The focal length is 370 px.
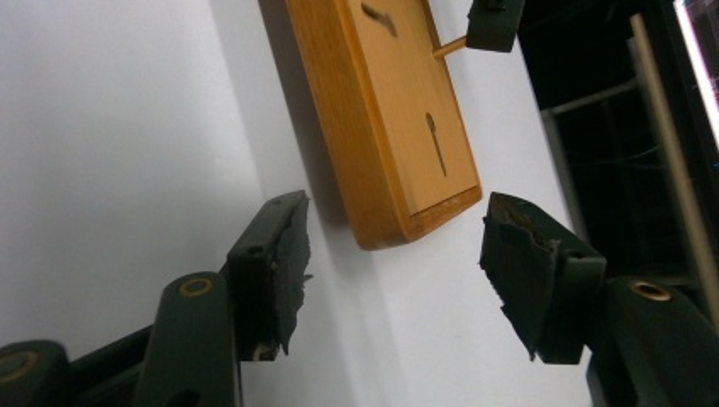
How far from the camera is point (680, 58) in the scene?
3.296 feet

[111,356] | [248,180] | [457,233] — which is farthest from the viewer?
[457,233]

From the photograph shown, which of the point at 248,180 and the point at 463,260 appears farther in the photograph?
the point at 463,260

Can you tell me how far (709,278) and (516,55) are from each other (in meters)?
1.096

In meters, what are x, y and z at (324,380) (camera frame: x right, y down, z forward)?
(-0.012, 0.064, 0.132)

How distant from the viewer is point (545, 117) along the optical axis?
5.379 ft

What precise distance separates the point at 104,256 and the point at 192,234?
2.3 centimetres

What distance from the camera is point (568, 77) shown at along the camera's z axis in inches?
62.20

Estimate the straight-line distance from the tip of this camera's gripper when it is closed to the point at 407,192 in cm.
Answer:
2.0

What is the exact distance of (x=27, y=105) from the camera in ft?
0.279

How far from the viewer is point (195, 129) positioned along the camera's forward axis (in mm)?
115

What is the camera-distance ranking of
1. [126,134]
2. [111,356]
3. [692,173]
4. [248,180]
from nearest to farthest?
[111,356]
[126,134]
[248,180]
[692,173]

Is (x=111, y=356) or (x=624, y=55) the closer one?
(x=111, y=356)

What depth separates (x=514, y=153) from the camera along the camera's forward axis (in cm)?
34.3

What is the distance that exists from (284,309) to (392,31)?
0.128 meters

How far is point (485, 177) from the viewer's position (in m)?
0.281

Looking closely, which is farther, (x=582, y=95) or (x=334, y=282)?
(x=582, y=95)

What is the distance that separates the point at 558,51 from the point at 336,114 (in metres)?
1.811

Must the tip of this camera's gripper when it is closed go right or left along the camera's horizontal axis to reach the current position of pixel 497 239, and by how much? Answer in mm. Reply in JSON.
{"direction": "right", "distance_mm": 26}

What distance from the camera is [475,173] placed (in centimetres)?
21.4

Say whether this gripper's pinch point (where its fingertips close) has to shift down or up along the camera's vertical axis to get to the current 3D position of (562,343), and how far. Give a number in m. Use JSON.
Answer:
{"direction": "down", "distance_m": 0.021}

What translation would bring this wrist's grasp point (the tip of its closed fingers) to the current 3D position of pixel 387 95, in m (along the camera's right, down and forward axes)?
(0.001, -0.045, 0.020)

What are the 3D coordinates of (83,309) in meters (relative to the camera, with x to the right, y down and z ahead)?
(-0.064, 0.025, 0.086)

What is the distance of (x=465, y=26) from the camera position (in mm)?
313

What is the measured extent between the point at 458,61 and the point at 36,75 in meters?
0.264

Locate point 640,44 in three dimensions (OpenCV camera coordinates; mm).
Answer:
(826, -465, 1074)

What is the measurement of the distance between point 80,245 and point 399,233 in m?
0.086
